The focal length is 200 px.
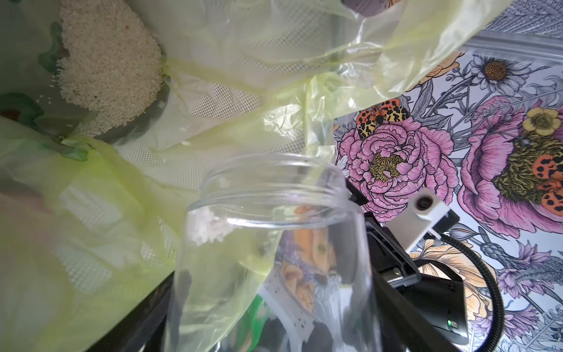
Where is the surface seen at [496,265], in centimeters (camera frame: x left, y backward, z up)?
(-60.7, -54.1, -24.4)

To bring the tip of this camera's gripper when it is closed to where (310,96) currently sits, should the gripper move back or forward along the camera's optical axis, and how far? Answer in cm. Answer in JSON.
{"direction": "forward", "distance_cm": 6.1}

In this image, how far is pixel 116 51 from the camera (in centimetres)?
23.4

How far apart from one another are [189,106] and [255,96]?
0.398 feet

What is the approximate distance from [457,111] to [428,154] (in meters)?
0.13

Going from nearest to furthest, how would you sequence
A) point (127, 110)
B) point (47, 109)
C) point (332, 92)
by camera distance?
point (332, 92) → point (47, 109) → point (127, 110)

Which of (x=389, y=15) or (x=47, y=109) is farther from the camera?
(x=47, y=109)

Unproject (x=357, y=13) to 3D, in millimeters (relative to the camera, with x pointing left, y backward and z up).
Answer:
(-49, -117, 87)

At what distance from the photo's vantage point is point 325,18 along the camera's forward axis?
0.410 feet

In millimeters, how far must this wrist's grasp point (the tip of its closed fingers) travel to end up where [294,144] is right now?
115

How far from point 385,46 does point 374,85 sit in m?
0.02

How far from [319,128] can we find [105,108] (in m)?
0.27

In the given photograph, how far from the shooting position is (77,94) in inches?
8.85

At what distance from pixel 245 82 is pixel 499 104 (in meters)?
0.71

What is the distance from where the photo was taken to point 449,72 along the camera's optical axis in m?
0.58

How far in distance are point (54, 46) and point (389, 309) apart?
0.32 metres

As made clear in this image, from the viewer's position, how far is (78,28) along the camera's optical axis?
201mm

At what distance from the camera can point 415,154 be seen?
2.072 ft

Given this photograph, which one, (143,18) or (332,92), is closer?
(332,92)

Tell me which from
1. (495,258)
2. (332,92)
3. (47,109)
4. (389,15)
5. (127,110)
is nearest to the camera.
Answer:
(389,15)

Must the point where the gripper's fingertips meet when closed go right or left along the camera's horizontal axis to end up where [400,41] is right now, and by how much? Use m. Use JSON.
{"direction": "right", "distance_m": 0.074}

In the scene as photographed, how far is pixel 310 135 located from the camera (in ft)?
0.56

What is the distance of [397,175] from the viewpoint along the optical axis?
0.66 metres

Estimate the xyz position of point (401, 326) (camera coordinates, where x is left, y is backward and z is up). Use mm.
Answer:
(-43, -67, -50)

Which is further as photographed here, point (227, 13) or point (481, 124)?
point (481, 124)

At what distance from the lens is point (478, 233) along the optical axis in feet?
1.83

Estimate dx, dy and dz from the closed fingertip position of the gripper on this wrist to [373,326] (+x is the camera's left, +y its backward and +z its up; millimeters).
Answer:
(-37, 21, -4)
